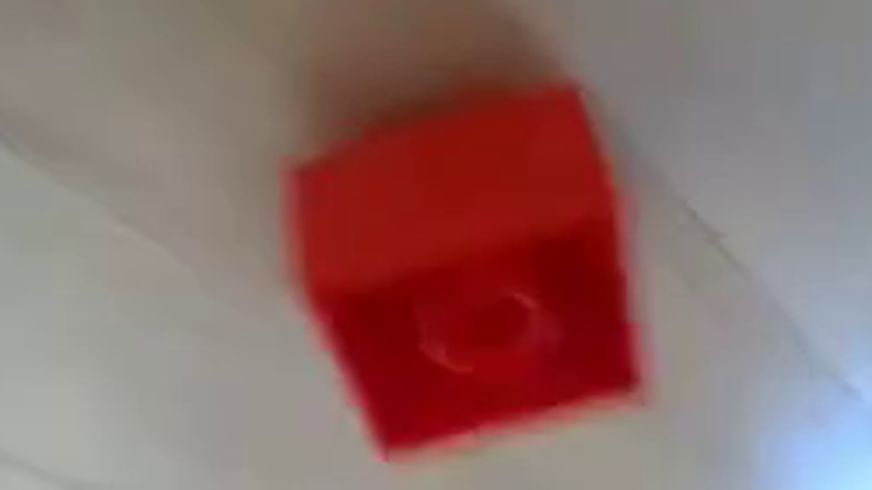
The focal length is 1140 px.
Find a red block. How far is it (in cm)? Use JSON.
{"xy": [460, 253], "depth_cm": 11.0}
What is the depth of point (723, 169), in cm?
13.1
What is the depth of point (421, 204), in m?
0.113
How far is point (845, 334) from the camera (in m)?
0.160
